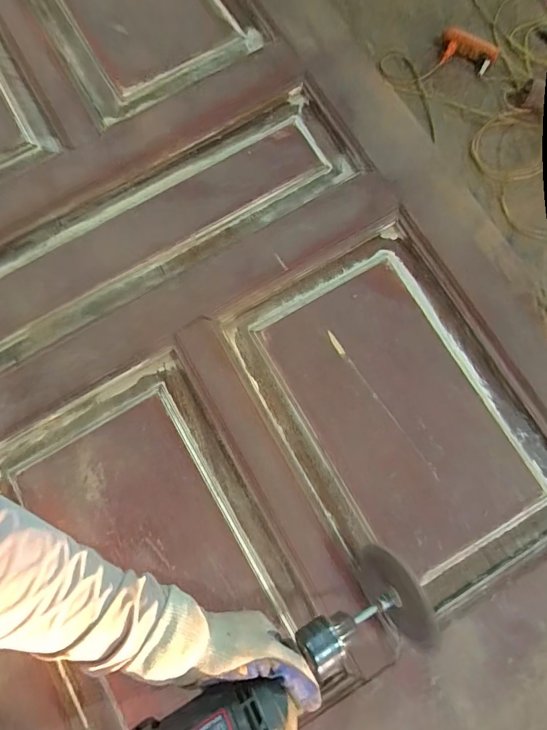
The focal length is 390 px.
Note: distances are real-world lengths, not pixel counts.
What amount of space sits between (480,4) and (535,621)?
1.78 m

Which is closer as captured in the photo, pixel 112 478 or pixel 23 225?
pixel 112 478

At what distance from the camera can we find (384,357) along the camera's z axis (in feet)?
1.63

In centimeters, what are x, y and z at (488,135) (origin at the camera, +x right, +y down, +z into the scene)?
(73.7, -78.5, 133.5)

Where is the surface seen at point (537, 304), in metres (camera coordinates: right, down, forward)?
(0.334, -0.076, 0.493)

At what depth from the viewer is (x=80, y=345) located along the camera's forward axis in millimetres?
512

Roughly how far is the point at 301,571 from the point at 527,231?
4.147ft

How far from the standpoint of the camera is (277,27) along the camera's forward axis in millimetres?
587

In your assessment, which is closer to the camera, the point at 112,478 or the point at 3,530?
the point at 3,530

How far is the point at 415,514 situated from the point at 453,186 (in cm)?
43.3

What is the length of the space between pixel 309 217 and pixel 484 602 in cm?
51.7

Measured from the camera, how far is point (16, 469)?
48.5 cm

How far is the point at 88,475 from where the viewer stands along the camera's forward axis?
47.9cm

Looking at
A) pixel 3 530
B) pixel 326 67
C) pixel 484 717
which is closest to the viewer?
pixel 3 530

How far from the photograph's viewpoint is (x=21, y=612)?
26.0 cm

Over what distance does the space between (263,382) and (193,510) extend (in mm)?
179

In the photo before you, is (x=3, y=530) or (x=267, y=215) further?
(x=267, y=215)

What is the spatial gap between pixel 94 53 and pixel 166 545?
2.433 ft

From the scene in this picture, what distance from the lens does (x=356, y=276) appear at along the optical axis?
1.714ft

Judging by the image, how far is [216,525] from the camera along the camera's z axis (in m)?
0.47

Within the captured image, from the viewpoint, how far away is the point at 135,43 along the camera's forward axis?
0.63 metres

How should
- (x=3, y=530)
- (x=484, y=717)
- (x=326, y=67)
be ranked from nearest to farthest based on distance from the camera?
1. (x=3, y=530)
2. (x=484, y=717)
3. (x=326, y=67)

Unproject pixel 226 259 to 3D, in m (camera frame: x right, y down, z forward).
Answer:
(-0.064, -0.141, 0.525)
